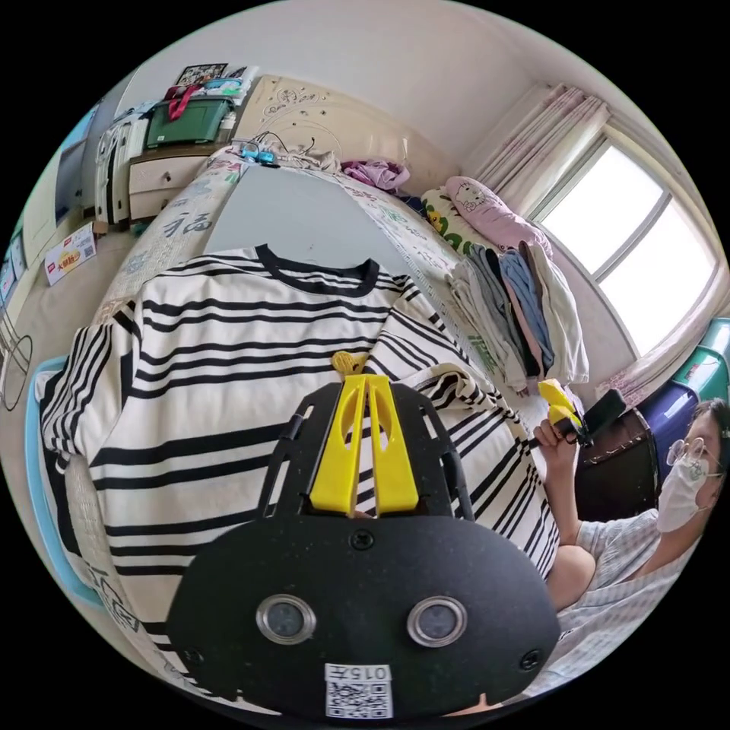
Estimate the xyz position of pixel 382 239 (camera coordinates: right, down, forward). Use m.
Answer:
(0.044, -0.410, 0.591)

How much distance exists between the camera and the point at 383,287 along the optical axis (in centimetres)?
40.2

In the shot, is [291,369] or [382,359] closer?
[291,369]

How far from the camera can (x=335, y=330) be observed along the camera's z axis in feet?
0.920

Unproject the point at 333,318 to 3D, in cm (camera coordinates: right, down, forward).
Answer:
(-4.8, -7.4, 28.8)

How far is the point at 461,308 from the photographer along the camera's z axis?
0.588 metres

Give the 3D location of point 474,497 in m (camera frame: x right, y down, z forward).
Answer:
(0.142, 0.169, 0.236)

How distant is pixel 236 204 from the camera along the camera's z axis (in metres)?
0.375

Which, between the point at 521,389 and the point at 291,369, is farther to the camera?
the point at 521,389

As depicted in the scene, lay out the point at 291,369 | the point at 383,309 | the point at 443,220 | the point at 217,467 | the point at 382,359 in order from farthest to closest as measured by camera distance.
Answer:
the point at 443,220, the point at 383,309, the point at 382,359, the point at 291,369, the point at 217,467

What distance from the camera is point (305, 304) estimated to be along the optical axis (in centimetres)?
28.3

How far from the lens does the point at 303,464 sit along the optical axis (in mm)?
71

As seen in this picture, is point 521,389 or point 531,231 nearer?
point 521,389

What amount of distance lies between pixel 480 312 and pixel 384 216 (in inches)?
27.56

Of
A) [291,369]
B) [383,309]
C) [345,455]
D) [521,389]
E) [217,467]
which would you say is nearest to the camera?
[345,455]

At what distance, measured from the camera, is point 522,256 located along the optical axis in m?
0.460

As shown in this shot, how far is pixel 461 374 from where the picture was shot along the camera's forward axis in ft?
0.937

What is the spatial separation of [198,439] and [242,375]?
3.06 inches

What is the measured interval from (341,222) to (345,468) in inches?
26.47

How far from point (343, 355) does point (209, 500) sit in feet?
0.684

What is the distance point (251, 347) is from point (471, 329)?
0.547 m

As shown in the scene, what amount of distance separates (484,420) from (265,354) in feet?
1.133

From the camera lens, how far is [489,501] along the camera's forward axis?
0.243 meters
